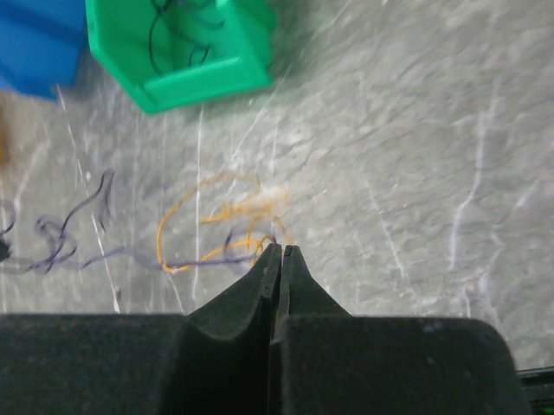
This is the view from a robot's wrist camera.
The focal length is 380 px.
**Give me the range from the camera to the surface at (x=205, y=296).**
0.350 m

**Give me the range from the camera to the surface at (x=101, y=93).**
0.389 m

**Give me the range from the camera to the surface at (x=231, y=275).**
0.336 m

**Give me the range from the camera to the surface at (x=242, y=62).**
0.266 m

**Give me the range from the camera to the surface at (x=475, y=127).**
0.248 m

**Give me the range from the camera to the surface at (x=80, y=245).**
0.414 m

